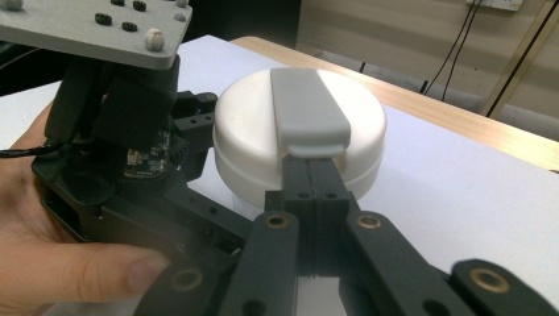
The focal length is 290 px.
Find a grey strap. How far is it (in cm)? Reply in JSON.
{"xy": [306, 109], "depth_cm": 9.7}
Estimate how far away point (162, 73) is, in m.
0.099
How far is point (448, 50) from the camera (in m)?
1.206
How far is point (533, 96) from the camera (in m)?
1.139
